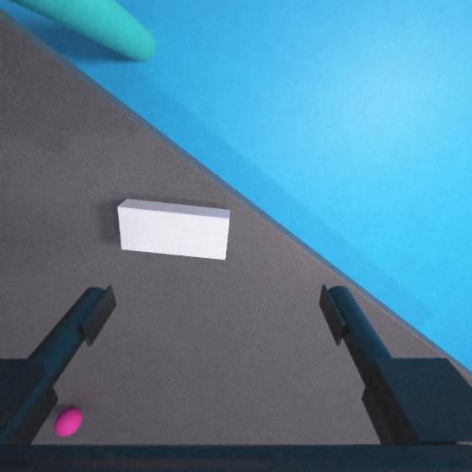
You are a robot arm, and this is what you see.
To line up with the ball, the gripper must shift left.
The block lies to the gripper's left.
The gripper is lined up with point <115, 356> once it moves 15.4 cm left and 21.8 cm down.
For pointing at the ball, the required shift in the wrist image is down.
